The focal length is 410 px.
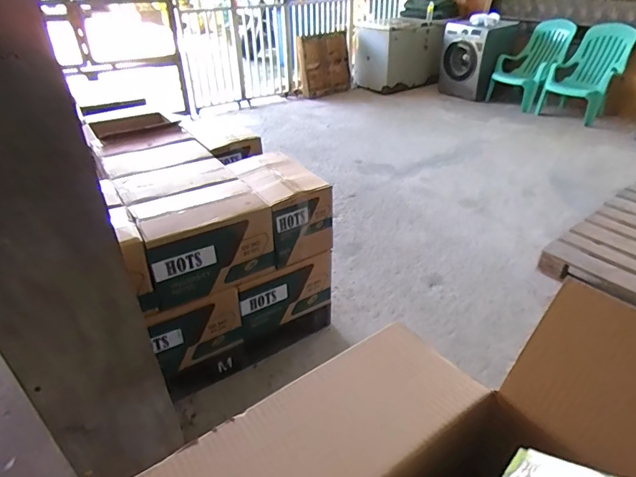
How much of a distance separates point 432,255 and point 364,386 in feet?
6.592

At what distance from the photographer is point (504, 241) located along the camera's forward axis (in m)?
2.505

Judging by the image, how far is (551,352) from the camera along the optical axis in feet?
1.589

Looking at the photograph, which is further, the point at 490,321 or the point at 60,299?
the point at 490,321

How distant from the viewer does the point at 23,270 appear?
2.704ft

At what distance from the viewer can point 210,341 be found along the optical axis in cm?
155.7

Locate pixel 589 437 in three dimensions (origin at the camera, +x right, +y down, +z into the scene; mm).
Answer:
(298, 218, 454)

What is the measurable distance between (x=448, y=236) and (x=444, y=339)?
2.901ft

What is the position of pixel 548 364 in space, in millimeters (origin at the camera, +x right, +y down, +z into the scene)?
(271, 148, 486)

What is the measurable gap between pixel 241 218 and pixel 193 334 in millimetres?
468

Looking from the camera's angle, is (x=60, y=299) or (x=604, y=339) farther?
(x=60, y=299)

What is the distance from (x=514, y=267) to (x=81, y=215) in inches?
86.01

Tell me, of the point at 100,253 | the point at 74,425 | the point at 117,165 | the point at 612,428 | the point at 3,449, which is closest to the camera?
the point at 612,428

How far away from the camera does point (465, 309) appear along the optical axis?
2.066m

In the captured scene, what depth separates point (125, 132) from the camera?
6.829ft

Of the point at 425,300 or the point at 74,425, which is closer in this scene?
the point at 74,425

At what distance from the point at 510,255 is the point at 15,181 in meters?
2.358

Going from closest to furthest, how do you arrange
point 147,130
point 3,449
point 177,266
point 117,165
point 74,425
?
point 74,425 < point 177,266 < point 3,449 < point 117,165 < point 147,130

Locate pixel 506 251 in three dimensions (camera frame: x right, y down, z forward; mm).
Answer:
(1104, 78, 2427)

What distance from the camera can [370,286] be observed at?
221.6cm

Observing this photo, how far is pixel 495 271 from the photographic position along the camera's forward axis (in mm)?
2296

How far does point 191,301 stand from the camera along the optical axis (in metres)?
1.440

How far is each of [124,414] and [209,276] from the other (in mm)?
497
